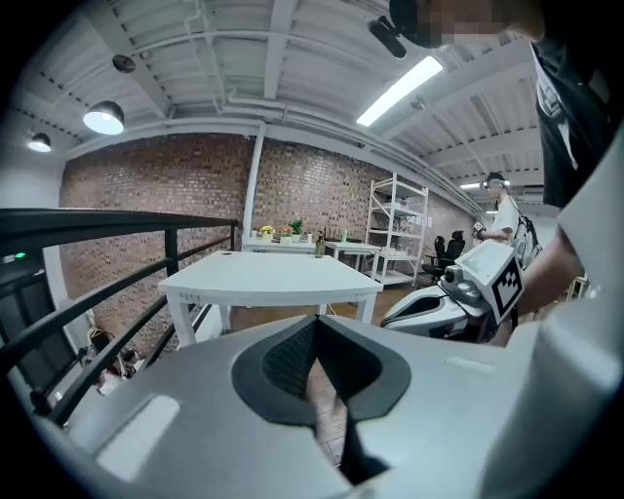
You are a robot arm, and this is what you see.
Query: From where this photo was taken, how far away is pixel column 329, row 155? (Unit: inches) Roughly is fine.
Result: Around 87 inches
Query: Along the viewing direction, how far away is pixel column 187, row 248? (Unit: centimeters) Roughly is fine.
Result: Around 185 centimeters
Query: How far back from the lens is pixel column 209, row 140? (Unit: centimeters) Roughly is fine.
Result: Around 165 centimeters
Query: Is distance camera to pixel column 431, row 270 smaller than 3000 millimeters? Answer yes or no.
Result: Yes
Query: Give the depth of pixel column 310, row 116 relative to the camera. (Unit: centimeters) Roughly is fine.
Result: Around 169 centimeters
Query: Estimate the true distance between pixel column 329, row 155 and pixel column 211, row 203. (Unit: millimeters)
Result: Around 1993 millimeters
